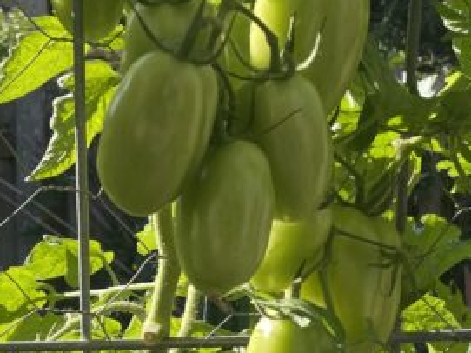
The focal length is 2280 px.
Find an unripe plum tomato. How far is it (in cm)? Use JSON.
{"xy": [155, 131], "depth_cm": 105.3}
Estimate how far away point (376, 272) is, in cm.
118.4
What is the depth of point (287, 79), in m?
1.080
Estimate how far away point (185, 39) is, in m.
1.060
